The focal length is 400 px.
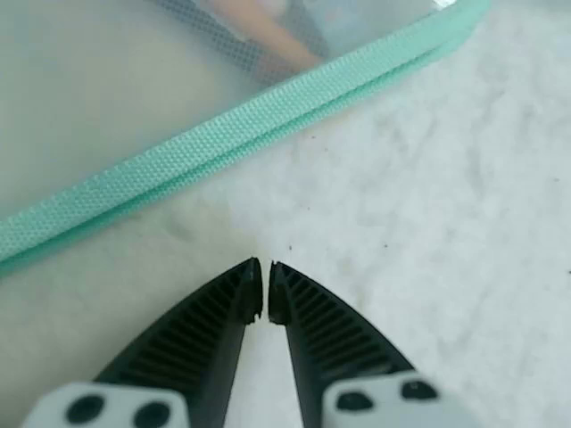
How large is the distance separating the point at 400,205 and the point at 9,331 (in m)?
0.133

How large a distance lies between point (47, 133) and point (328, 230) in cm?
9.9

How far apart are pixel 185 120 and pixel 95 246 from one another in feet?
0.167

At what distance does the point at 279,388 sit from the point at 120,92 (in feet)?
0.368

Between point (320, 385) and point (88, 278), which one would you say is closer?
point (320, 385)

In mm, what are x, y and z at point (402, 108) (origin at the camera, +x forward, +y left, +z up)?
(144, -39, 38)

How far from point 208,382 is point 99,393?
0.020m

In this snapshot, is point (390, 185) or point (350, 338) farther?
point (390, 185)

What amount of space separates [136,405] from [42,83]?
0.117 metres

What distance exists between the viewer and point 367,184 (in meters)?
0.140

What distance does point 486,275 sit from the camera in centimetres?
13.9

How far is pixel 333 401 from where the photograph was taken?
73 mm

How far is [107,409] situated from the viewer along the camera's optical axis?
69 mm

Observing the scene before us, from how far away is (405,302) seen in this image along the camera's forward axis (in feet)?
0.446

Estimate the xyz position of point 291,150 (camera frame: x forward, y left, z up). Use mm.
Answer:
(140, 1, 22)

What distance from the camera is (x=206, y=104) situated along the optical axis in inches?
5.50

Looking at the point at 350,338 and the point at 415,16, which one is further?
the point at 415,16

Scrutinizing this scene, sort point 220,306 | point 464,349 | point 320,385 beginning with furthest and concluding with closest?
point 464,349 → point 220,306 → point 320,385

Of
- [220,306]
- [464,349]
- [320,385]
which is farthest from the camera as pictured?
[464,349]

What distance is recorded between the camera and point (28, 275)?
12.8 cm

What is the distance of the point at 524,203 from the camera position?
5.64 inches

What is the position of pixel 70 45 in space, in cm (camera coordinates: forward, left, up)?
(13.9, 7.7, 5.8)

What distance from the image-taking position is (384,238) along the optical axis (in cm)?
13.8
